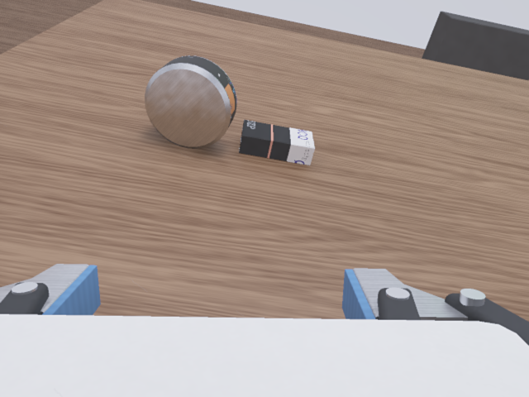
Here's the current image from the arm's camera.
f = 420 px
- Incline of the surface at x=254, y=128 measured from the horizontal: 0°
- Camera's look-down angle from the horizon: 34°
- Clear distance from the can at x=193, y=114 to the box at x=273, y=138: 0.6 inches
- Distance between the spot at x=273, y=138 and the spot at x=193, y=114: 3.3 inches
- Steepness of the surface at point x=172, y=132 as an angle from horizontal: 90°
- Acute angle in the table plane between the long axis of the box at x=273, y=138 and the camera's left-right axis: 1°
